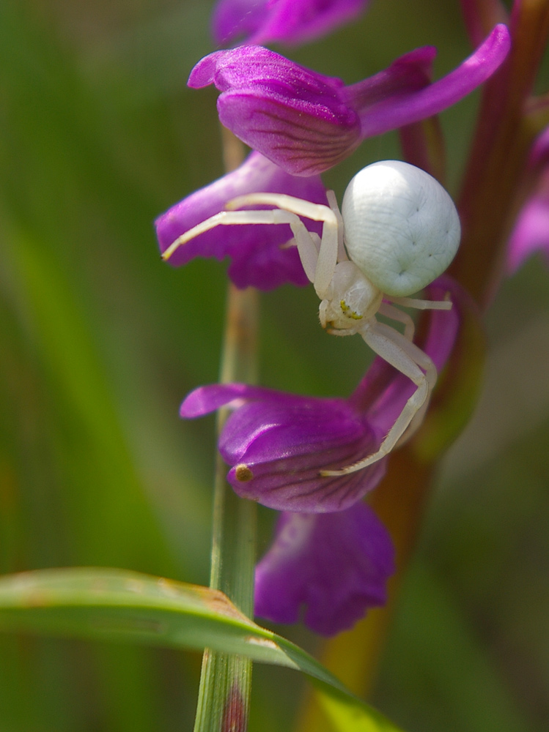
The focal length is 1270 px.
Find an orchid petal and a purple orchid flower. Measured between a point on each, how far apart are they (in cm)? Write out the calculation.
Orchid petal: at (325, 569), depth ≈ 7.1 cm
Purple orchid flower: at (319, 506), depth ≈ 6.5 cm
Difference across the image ≈ 0.4 cm
Depth difference = 7.1 - 6.5 = 0.6 cm
Distance = √(difference across the image² + depth difference²) = √(0.4² + 0.6²) = 0.7 cm
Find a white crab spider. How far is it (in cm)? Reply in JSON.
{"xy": [374, 266], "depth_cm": 6.7}
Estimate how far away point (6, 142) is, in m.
0.092
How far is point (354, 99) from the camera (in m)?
0.067
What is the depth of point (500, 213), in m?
0.073
